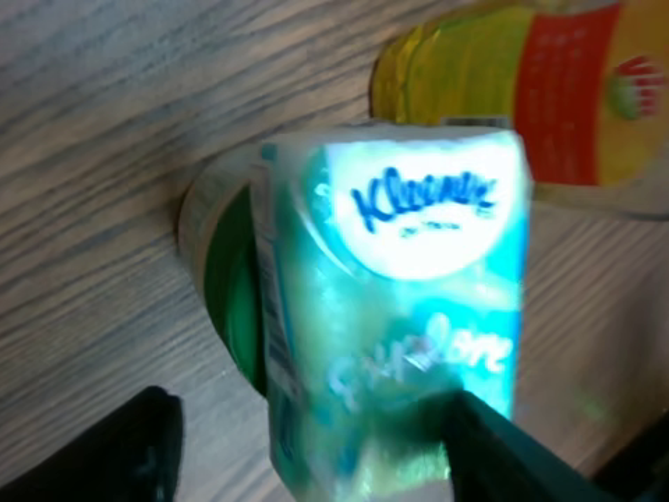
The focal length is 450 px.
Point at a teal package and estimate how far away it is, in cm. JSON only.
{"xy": [388, 204], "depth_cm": 7.5}
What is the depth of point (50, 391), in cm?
17.0
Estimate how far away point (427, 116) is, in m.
0.157
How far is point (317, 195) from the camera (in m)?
0.071
